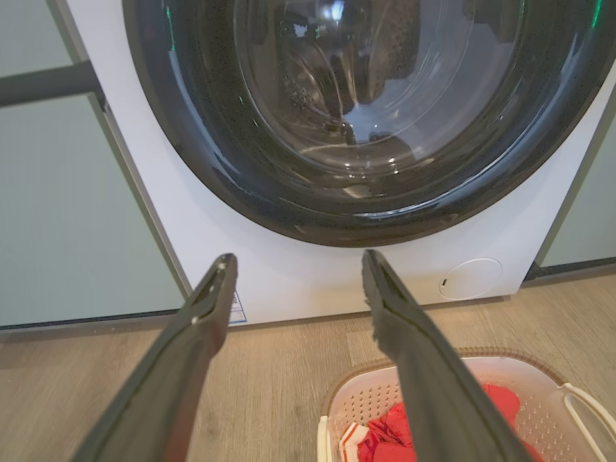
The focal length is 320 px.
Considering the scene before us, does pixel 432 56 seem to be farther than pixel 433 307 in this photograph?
No

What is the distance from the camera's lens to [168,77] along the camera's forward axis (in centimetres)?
29.9

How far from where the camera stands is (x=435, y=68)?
1.161 feet

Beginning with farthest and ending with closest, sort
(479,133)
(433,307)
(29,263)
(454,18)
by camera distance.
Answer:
(433,307) > (29,263) > (479,133) > (454,18)

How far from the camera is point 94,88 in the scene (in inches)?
12.89

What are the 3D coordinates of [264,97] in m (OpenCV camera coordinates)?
(-0.050, -0.155, 0.360)

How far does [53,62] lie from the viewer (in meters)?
0.307

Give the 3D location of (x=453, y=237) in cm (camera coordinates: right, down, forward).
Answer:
(22.9, 1.1, 49.6)

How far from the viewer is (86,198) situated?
41.7cm

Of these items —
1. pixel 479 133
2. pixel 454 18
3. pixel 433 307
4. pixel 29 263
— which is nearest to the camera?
pixel 454 18

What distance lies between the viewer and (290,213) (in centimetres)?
41.4

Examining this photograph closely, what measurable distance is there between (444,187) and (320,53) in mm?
222

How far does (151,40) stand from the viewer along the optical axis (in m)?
0.274

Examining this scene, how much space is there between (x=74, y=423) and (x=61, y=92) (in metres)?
0.536

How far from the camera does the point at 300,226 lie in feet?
1.386

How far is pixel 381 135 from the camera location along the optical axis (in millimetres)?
399

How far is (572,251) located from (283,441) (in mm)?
605

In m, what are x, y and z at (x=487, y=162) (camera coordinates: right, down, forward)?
(0.220, -0.085, 0.380)

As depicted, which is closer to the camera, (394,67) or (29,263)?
(394,67)

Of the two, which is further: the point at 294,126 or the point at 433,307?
the point at 433,307

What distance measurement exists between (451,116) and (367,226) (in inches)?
6.76

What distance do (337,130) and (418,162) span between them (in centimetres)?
11.2

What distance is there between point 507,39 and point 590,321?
569mm
